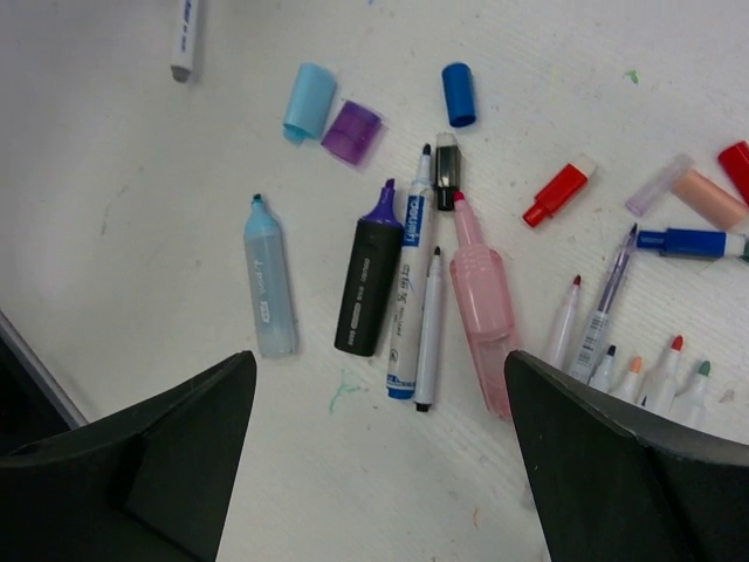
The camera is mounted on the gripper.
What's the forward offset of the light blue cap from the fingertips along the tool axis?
about 175mm
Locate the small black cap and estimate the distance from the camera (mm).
(446, 164), 243mm
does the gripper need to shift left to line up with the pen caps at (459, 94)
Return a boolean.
false
